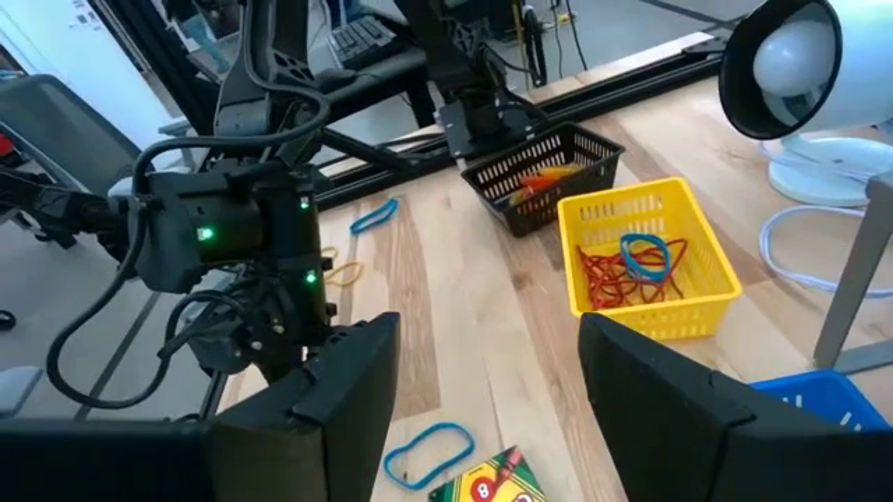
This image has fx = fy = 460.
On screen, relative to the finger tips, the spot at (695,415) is lower.
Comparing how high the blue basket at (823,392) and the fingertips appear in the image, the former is lower.
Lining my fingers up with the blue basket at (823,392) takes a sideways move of 0.20 metres to the right.
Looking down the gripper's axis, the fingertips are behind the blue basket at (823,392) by 0.11 metres.
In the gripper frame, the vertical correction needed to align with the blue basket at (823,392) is 0.10 metres down.
